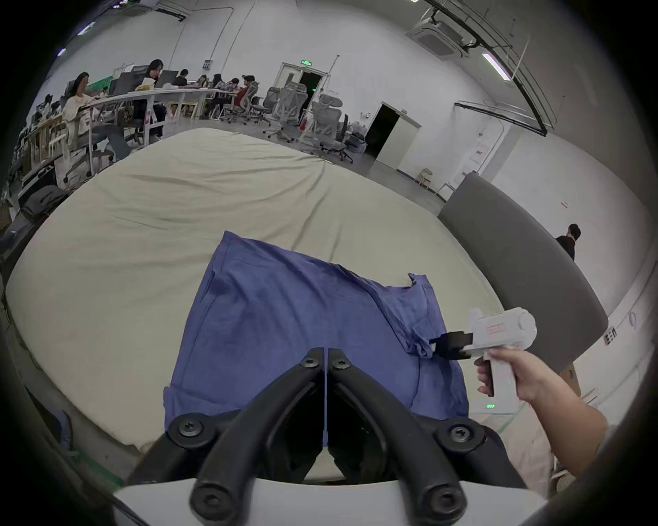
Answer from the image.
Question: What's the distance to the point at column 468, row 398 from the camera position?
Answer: approx. 34.1 centimeters

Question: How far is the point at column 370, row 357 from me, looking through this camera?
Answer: approx. 33.9 centimeters

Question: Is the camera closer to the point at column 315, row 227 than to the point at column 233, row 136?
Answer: yes

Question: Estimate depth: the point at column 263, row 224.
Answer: approx. 46.5 centimeters

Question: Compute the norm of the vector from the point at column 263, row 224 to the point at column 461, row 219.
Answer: approx. 152.0 centimeters

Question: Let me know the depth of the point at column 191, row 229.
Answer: approx. 36.2 centimeters

